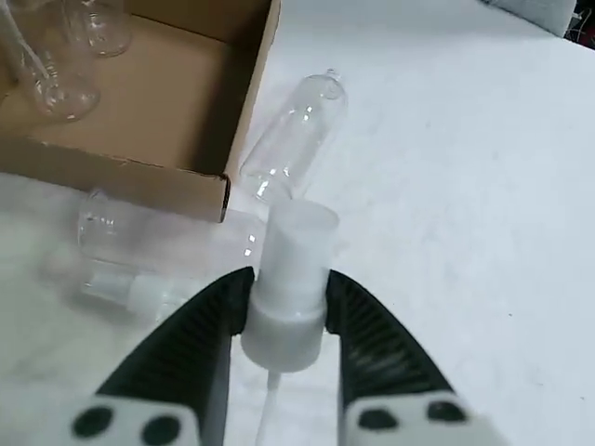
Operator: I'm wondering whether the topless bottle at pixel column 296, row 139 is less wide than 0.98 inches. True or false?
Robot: False.
